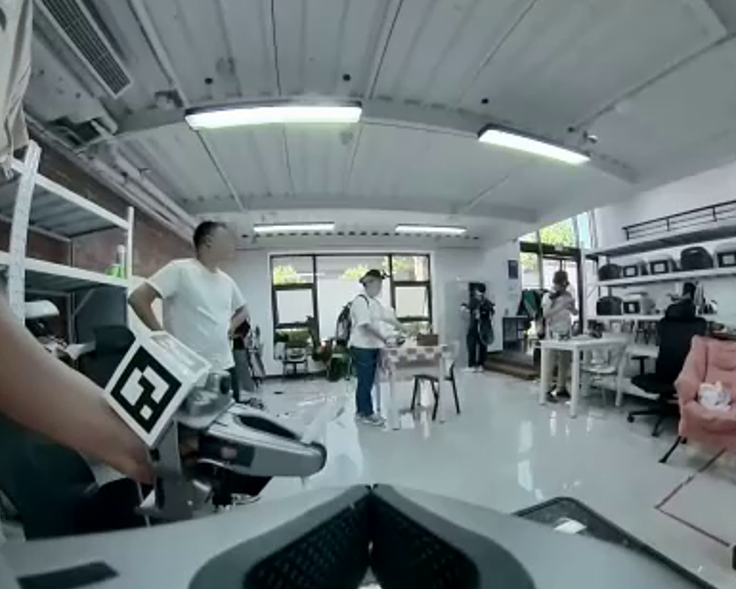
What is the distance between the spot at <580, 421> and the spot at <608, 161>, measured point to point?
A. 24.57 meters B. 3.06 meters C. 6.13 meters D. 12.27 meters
B. 3.06 meters
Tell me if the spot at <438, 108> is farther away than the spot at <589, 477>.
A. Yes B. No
A. Yes
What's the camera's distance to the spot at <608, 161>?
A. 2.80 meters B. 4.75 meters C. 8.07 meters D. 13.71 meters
A. 2.80 meters
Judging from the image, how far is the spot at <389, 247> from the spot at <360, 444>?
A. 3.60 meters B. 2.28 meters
A. 3.60 meters
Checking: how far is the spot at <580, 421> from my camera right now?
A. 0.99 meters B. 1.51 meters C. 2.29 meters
C. 2.29 meters
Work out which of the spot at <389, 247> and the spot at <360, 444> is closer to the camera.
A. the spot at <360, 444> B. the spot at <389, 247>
A. the spot at <360, 444>
